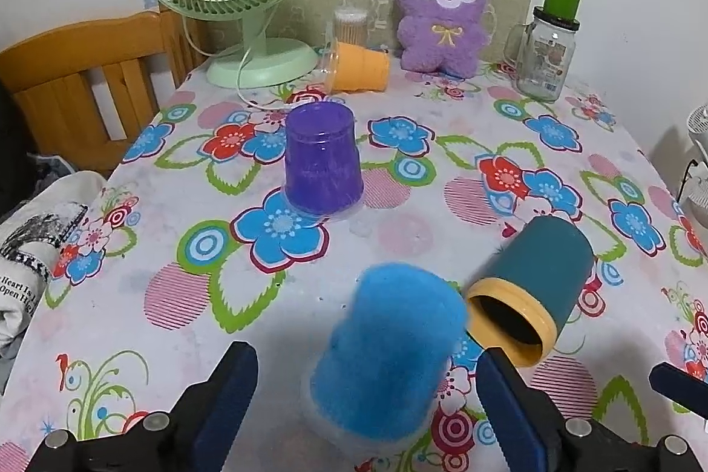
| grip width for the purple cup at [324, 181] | 5.8 cm |
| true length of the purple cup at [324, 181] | 9.4 cm |
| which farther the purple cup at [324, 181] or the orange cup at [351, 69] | the orange cup |
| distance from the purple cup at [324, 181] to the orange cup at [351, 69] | 22.1 cm |
